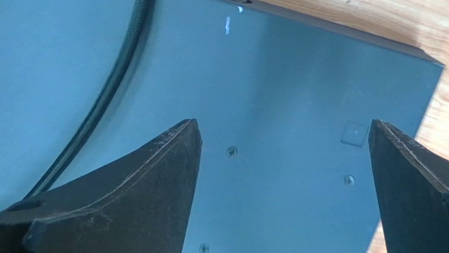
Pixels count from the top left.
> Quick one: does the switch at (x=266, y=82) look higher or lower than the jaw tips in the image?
higher
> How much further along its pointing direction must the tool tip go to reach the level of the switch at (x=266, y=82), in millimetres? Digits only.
55
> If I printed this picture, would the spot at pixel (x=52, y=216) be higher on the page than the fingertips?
no
